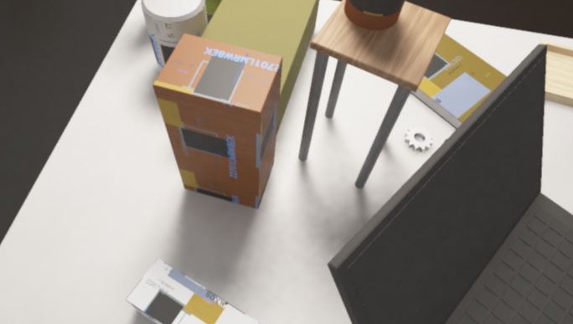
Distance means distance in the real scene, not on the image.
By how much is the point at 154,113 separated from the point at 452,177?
369mm

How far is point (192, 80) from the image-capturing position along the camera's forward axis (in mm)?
326

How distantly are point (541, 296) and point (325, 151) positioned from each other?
278 millimetres

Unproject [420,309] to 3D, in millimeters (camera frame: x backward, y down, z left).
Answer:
(-351, 128, -116)

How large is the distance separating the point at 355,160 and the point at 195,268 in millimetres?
230

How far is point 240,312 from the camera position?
363 millimetres

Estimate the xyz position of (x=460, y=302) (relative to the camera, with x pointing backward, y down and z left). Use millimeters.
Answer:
(-410, 142, -176)

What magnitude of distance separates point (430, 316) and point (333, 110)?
27.0 cm

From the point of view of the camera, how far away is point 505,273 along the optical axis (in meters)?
0.429

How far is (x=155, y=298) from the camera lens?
365 mm

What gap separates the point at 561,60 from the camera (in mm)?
626

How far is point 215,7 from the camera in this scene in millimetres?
598

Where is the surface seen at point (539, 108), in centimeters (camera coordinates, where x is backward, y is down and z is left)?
(-41.4, -5.4, -25.6)

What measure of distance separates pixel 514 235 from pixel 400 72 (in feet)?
0.837

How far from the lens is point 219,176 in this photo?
0.419 m

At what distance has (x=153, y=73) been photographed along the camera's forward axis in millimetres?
559

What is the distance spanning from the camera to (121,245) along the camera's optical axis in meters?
0.428
